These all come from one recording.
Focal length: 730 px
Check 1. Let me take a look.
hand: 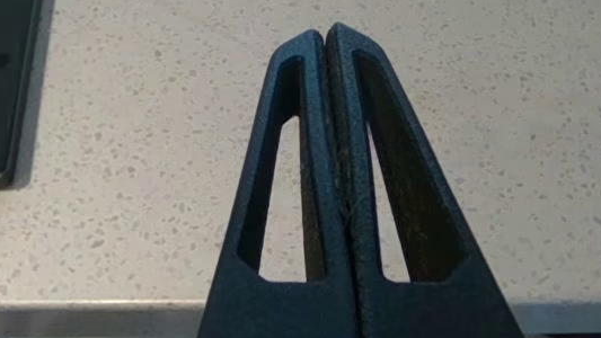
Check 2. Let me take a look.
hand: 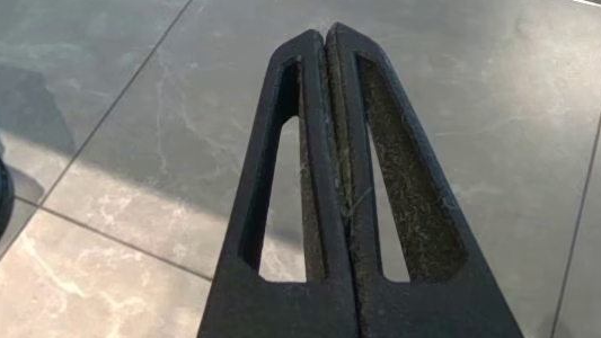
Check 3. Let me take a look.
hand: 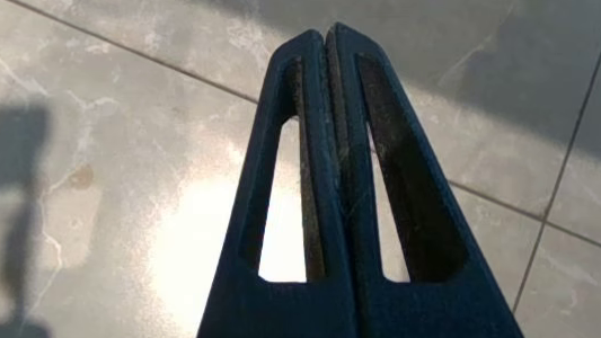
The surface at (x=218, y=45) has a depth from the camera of 70 centimetres.
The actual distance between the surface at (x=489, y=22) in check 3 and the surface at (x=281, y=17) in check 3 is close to 20 centimetres.
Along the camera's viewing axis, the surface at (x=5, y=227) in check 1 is 34 centimetres out.
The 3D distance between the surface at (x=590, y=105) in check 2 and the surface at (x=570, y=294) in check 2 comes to 26 centimetres.
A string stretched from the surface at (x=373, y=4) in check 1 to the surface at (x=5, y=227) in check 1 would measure 23 centimetres.
